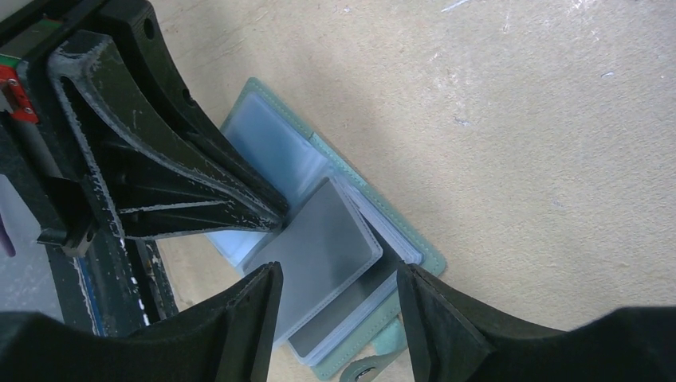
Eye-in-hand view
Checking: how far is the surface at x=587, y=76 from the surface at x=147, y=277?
Approximately 12.5 in.
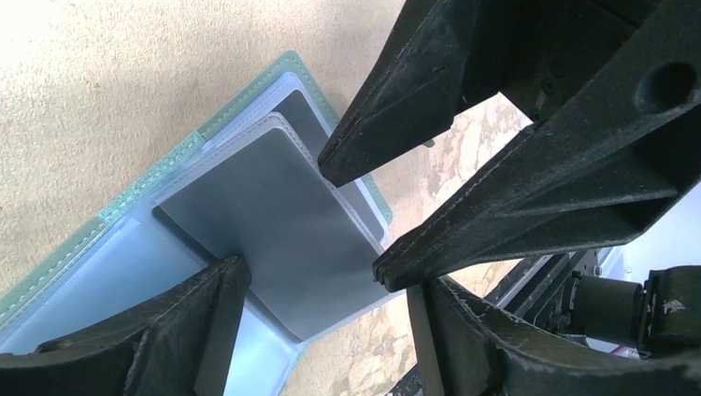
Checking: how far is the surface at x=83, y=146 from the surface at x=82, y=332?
Approximately 2.6 in.
